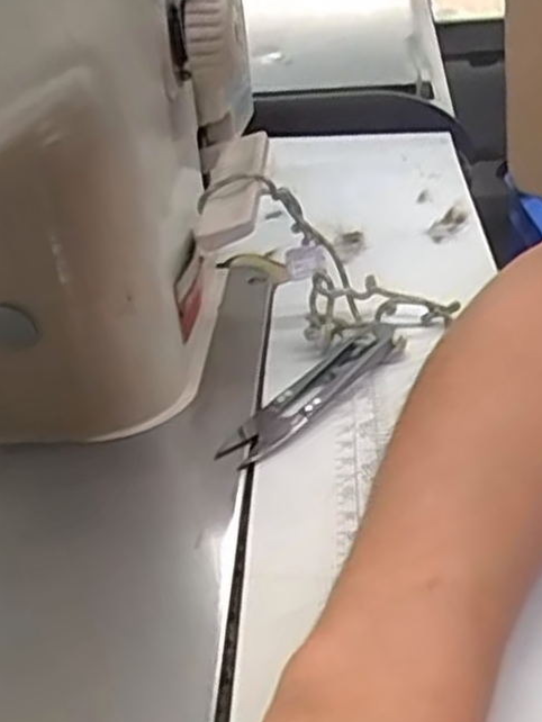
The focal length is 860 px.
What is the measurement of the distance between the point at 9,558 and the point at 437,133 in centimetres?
43.9

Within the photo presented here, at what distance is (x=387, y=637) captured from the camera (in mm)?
208

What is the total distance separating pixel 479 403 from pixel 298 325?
161mm

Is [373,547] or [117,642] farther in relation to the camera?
[117,642]

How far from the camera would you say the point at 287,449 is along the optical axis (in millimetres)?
340

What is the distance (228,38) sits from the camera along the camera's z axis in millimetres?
350

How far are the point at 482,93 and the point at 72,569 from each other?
2.932 feet

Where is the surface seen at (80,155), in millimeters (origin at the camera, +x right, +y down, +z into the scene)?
(-61, -66, 283)

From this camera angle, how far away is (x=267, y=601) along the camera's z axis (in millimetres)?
279

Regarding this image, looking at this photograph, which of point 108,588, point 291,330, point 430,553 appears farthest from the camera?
point 291,330

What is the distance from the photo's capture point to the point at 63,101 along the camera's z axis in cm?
26.5

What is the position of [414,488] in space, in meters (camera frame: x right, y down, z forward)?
(0.042, 0.037, 0.249)

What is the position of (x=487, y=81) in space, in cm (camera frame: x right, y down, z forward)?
(27.3, -35.2, 106.5)

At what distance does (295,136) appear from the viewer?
639 mm

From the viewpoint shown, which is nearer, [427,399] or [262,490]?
[427,399]

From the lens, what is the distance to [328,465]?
333 millimetres

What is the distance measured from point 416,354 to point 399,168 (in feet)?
0.758

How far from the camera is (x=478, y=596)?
0.220 metres

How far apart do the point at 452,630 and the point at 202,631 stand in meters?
0.196

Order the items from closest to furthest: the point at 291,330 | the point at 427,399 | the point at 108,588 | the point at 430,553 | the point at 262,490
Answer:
the point at 430,553 → the point at 427,399 → the point at 262,490 → the point at 108,588 → the point at 291,330

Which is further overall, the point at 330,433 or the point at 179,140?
the point at 179,140

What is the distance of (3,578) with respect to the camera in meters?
0.355

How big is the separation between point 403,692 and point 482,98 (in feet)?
3.269
